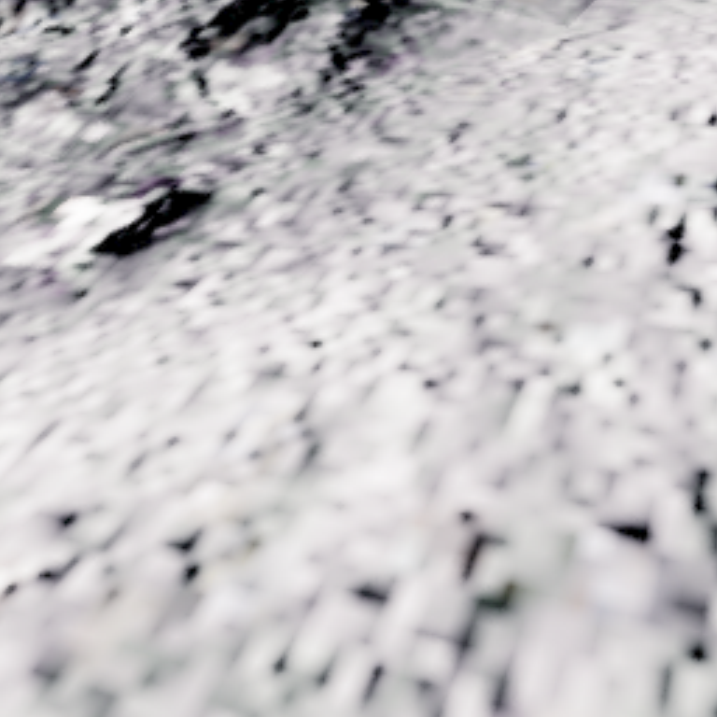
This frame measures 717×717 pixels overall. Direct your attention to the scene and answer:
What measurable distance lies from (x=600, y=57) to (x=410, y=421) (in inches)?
28.9

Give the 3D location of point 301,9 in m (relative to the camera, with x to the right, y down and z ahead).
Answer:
(-0.10, -0.59, 1.48)

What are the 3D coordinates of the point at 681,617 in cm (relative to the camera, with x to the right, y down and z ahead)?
(21, 16, 58)

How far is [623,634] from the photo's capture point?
58 centimetres

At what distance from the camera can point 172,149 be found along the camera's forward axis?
128 cm

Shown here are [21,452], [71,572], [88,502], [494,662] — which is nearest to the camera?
[494,662]

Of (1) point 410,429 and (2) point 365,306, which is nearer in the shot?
(1) point 410,429

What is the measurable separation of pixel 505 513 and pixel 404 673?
0.13 m

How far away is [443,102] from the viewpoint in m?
1.21

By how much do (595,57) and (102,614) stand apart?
950mm

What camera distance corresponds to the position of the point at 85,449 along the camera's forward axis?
2.71 feet

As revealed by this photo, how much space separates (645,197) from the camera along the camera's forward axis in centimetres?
92

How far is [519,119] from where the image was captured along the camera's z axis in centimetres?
112

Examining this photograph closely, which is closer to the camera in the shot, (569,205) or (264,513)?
(264,513)

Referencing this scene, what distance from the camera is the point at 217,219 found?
110cm

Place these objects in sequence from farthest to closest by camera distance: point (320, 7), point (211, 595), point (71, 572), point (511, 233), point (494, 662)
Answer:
point (320, 7) > point (511, 233) > point (71, 572) > point (211, 595) > point (494, 662)

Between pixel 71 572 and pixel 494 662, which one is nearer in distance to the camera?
pixel 494 662

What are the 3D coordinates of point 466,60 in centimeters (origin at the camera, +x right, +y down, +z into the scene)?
(16, -46, 131)

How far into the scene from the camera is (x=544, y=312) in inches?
32.1

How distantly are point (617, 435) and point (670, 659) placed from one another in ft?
0.57

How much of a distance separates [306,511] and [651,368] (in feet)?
0.96

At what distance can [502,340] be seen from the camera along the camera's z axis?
31.5 inches

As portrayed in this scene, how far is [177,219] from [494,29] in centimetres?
60
